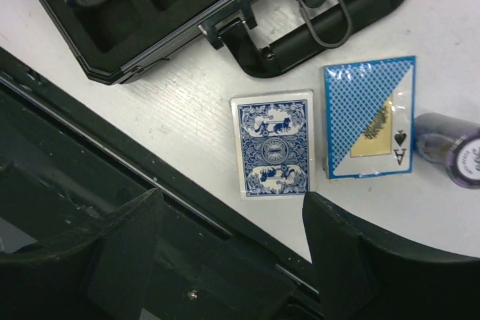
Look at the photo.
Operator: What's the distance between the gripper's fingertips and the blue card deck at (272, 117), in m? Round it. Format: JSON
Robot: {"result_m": 0.10}
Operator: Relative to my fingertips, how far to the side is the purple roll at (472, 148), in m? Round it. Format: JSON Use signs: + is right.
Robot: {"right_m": 0.15}
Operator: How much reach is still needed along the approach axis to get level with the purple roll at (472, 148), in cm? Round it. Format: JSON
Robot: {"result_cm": 4}
